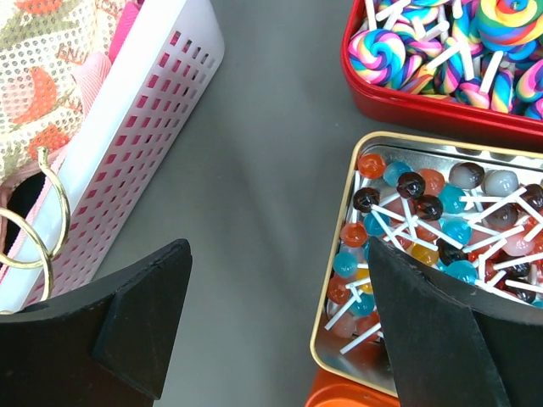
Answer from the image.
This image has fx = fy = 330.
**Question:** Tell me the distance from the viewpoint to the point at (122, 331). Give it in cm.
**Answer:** 8.6 centimeters.

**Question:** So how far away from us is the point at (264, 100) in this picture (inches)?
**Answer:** 8.3 inches.

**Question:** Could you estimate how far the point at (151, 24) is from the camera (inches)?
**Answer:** 4.5 inches.

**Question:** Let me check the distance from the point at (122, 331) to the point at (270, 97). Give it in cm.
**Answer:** 16.3 centimeters.

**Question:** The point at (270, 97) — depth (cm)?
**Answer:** 20.9 centimeters.

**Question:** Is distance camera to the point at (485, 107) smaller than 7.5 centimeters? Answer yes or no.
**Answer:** No.

